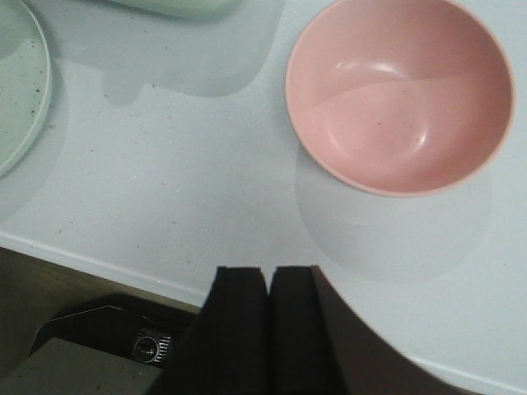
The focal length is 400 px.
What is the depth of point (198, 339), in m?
0.084
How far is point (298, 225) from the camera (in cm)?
28.4
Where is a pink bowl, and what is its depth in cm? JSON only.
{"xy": [399, 84], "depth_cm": 28.9}
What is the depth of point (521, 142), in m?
0.291
